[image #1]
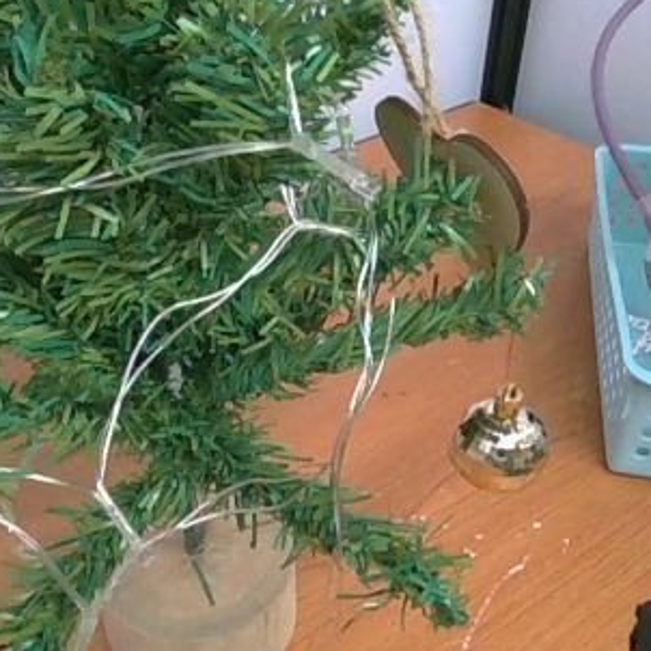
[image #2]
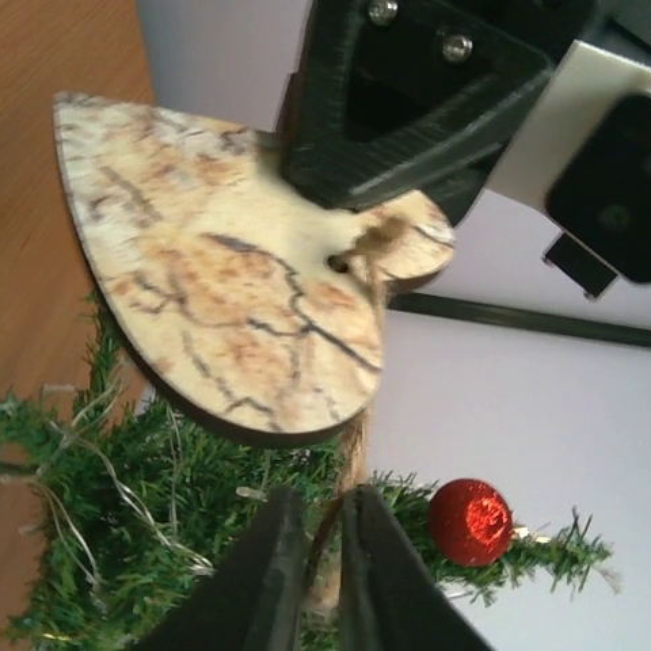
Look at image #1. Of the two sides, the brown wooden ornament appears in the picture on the right.
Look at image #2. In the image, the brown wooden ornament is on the left.
